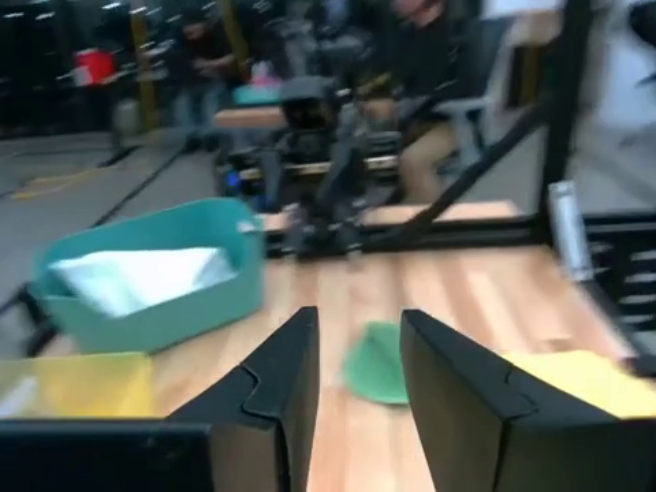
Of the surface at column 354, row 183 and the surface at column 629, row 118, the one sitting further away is the surface at column 629, row 118.
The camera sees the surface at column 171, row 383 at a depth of 54 cm.
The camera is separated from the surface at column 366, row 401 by 49 cm.
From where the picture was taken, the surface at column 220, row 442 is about 3 cm away.
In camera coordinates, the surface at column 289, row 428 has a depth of 6 cm.
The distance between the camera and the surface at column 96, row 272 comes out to 59 cm.
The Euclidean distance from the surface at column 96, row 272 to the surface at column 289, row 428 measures 61 cm.
